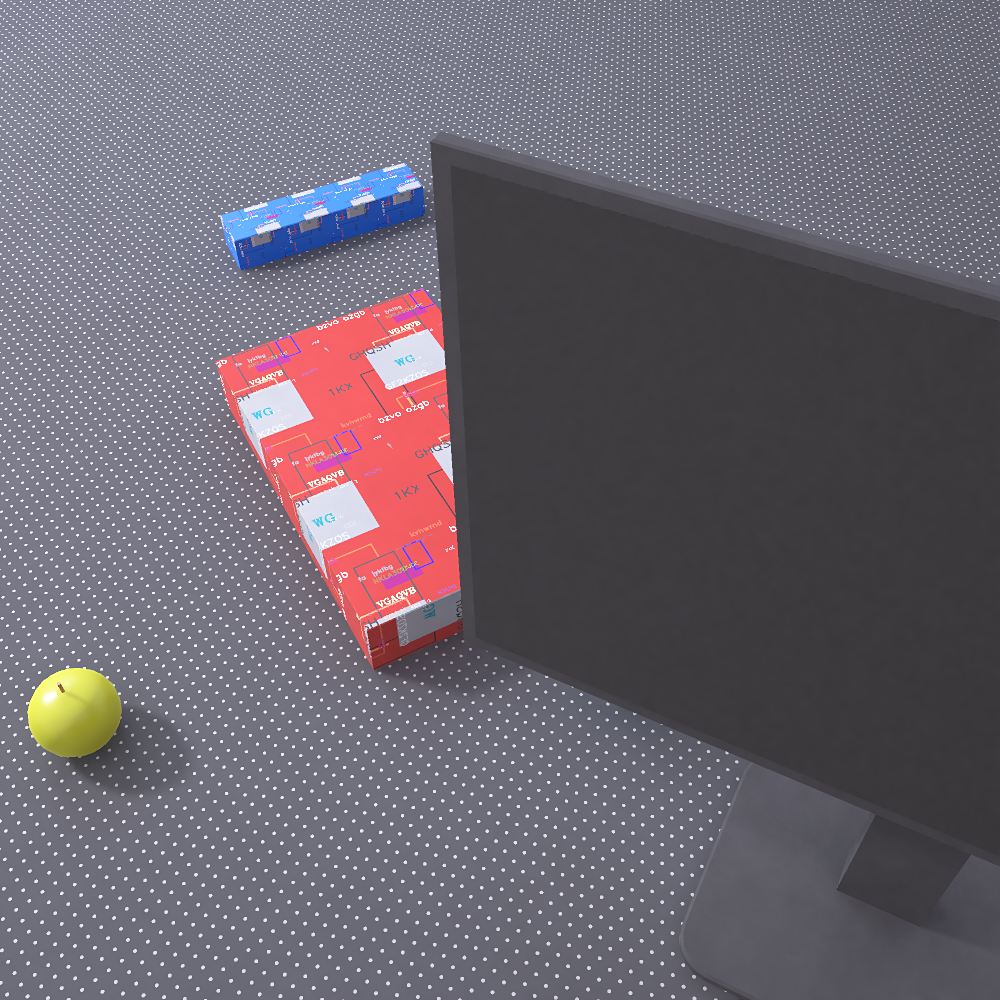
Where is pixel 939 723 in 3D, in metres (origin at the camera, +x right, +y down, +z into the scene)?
(0.218, 0.111, 0.583)

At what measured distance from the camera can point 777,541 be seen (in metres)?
0.543

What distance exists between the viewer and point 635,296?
478mm

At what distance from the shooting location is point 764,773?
82.8cm

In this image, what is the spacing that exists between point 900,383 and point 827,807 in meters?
0.451

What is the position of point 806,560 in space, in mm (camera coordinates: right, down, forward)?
(141, 28, 543)

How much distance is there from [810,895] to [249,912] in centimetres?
37.0

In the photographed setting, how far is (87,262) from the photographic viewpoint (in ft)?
4.006

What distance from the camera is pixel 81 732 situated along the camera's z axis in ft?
2.686

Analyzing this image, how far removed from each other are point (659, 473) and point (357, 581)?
390mm

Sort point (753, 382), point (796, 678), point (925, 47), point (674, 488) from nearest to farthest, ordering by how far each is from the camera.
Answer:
point (753, 382) < point (674, 488) < point (796, 678) < point (925, 47)

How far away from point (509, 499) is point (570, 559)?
0.048 m

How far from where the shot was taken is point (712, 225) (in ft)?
1.433

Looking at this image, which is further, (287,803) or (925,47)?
(925,47)

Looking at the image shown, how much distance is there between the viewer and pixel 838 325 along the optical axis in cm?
44.2

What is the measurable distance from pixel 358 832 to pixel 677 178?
0.817 meters

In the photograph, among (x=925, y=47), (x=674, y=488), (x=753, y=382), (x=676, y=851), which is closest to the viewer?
(x=753, y=382)

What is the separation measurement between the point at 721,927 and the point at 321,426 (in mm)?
503

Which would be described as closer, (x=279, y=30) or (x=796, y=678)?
(x=796, y=678)

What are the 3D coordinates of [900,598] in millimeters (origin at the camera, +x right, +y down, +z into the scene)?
(181, 45, 532)

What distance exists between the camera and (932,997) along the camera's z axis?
729 mm

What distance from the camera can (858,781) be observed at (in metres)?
0.653

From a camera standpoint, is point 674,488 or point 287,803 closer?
point 674,488
